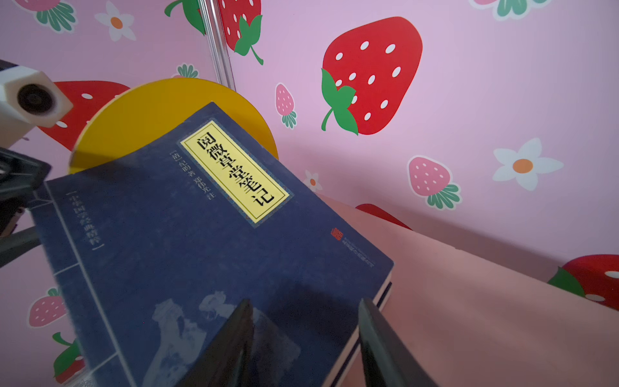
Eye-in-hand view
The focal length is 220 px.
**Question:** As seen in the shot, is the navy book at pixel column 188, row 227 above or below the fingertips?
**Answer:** In the shot, the navy book at pixel column 188, row 227 is above the fingertips.

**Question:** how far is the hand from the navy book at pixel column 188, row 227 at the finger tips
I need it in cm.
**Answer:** About 8.7 centimeters straight-line.

